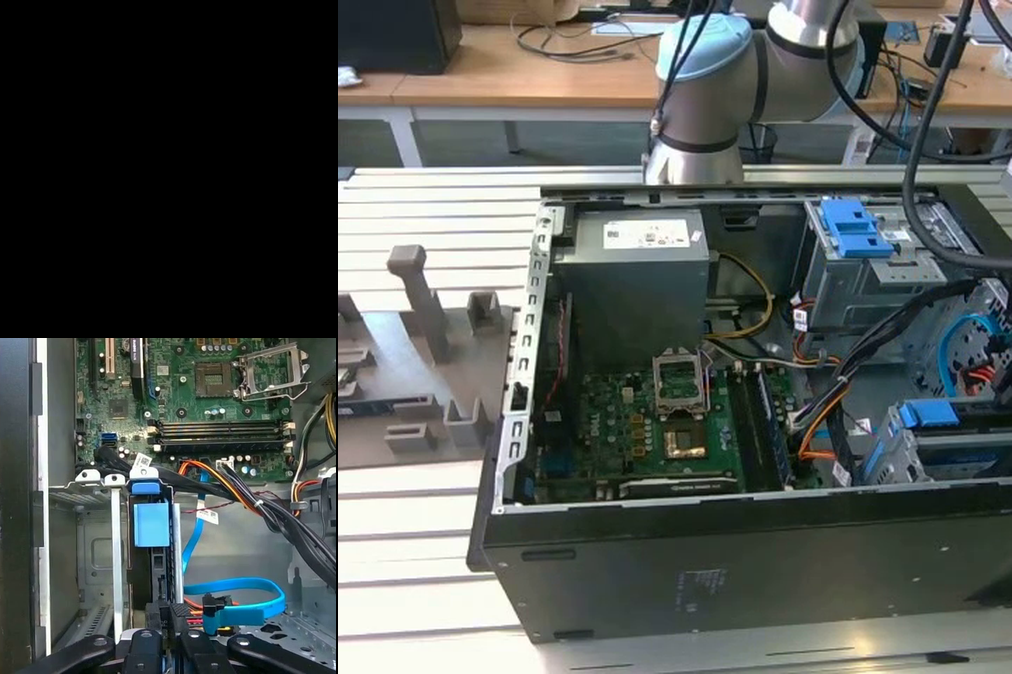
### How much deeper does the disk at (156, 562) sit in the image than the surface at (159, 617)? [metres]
Approx. 0.028 m.

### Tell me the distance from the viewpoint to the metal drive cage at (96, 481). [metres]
Approx. 0.167 m.

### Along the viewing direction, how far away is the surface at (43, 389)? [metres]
Approx. 0.157 m.

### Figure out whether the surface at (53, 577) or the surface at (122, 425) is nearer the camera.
The surface at (53, 577).

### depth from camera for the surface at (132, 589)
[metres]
Approx. 0.168 m.

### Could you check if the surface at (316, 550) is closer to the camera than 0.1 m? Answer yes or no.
No.

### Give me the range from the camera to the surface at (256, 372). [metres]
Approx. 0.326 m.

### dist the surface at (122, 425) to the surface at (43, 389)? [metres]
Approx. 0.157 m.

